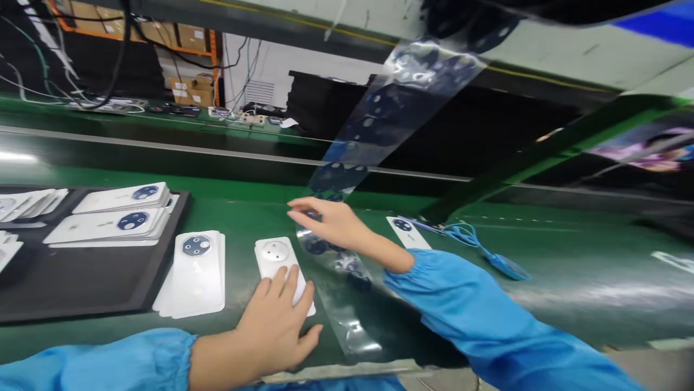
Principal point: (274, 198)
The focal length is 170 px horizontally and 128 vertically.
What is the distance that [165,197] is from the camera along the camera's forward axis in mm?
381

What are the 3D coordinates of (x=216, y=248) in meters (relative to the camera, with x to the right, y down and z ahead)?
(-0.114, 0.129, 0.338)

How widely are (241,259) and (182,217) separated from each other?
174 millimetres

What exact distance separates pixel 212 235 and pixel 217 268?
0.08m

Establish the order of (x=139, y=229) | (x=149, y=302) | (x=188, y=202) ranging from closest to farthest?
(x=149, y=302)
(x=139, y=229)
(x=188, y=202)

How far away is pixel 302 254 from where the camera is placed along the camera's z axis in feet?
1.21

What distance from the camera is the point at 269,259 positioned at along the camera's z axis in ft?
1.13

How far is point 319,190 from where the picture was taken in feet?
1.25

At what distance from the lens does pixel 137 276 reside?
257 millimetres

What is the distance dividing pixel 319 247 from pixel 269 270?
13.3cm

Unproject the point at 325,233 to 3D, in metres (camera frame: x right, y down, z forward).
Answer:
(0.080, 0.072, 0.270)

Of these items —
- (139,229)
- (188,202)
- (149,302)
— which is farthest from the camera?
(188,202)

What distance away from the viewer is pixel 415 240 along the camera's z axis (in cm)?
46.0

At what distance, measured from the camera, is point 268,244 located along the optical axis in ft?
1.21

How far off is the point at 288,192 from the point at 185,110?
2.850 ft

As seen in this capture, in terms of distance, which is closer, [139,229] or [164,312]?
[164,312]

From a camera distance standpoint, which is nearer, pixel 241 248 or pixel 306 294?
pixel 306 294

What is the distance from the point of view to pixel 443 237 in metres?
0.51

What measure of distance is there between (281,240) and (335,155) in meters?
0.25

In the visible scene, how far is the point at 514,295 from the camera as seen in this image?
384 millimetres

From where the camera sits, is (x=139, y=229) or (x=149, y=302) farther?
(x=139, y=229)

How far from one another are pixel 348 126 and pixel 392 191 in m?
0.50

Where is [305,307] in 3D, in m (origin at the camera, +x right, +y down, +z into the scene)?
(0.047, 0.223, 0.268)
